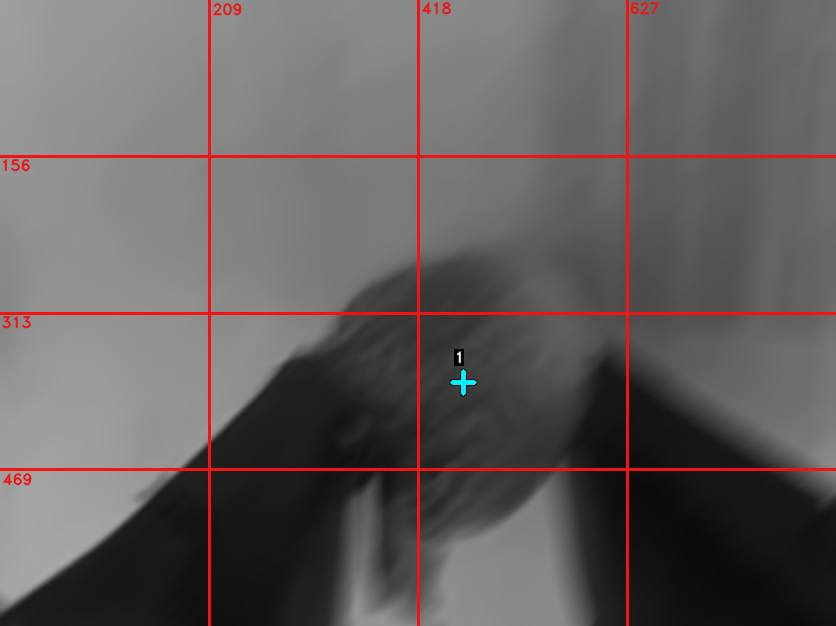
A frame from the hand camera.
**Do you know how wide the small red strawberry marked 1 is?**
18 millimeters or so.

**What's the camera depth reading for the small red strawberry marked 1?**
91 millimeters or so.

